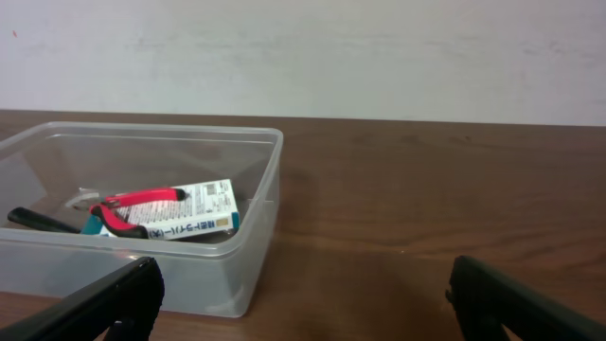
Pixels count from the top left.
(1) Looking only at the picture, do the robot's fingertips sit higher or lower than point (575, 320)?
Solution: In the picture, the robot's fingertips appear higher than point (575, 320).
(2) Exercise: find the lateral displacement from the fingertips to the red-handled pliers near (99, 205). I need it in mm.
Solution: It comes to 205 mm left.
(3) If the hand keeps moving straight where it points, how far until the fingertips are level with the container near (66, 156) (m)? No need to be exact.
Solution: Close to 0.29 m.
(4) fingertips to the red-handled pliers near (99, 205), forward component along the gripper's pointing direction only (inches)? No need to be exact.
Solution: 8 in or so.
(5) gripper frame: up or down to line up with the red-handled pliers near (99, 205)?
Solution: Move down.
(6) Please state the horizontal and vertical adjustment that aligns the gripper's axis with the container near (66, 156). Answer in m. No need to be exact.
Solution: Move 0.31 m left and 0.08 m down.
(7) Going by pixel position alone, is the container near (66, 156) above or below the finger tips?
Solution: In the photo, the container near (66, 156) is above the finger tips.
